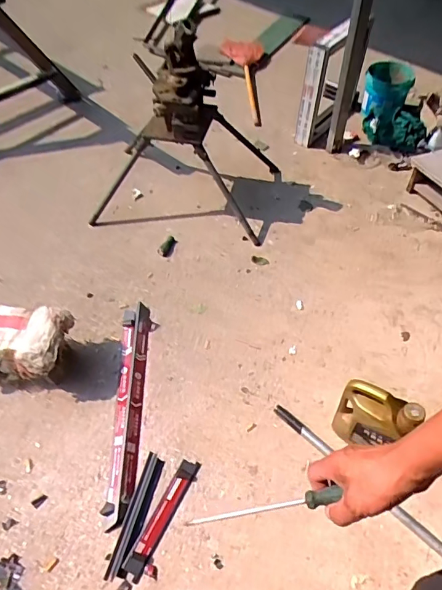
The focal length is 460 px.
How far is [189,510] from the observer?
1.184 meters

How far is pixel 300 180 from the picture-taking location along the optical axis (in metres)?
2.001

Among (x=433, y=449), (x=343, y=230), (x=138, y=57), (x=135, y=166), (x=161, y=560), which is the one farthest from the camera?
(x=138, y=57)

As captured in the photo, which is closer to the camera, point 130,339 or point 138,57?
point 130,339

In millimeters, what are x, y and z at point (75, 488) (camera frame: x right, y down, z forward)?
(-389, 515, 1217)

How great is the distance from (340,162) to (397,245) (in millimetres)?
519

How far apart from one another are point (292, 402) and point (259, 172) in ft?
3.420

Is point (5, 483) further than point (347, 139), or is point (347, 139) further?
point (347, 139)

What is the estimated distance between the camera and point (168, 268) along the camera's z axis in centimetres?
164.7

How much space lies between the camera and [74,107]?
221.9 cm

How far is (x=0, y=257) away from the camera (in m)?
1.643

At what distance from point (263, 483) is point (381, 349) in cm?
58.7

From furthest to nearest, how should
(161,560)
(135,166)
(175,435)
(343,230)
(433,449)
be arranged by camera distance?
(135,166), (343,230), (175,435), (161,560), (433,449)

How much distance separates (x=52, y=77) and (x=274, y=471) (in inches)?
78.04

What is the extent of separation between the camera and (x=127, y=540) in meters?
1.136

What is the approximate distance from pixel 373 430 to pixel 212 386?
19.30 inches

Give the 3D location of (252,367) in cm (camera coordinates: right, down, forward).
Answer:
(10.0, 22.9, 144.3)

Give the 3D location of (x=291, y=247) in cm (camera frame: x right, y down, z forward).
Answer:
(26.9, -18.2, 174.1)

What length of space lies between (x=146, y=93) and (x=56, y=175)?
666mm

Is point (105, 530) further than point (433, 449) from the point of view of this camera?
Yes

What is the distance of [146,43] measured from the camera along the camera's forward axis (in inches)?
98.16

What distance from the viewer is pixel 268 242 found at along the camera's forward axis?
1.732m

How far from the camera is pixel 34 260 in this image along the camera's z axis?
5.402ft
